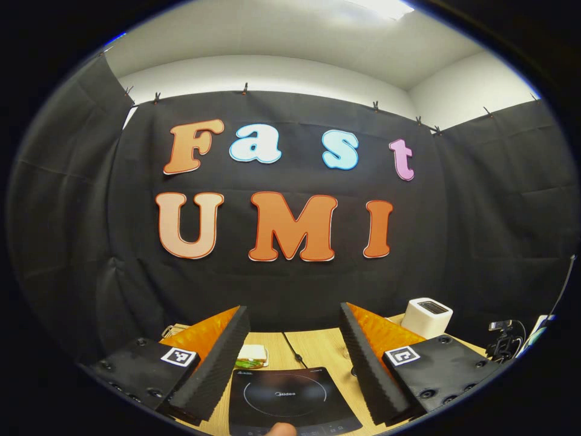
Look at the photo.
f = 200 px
1. How far is point x=446, y=266 from where the picture was taken? Round it. Answer in a sentence.
Point x=446, y=266 sits about 0.93 m away.
2. please estimate depth for point x=285, y=177
Round it. Tell me briefly.
Approximately 0.79 m.
3. Calculate the distance from point x=446, y=266 to point x=299, y=172. Round it. Tell me briefly.
Approximately 1.15 m.
4. What's the camera's distance to point x=257, y=102? Round it. Tell me briefly.
Maybe 0.84 m.
5. is point x=374, y=143 nearer to camera compared to point x=149, y=229
no
6. What depth would a depth sensor at the camera report for point x=299, y=172? Round it. Tell me briefly.
Looks like 0.80 m.
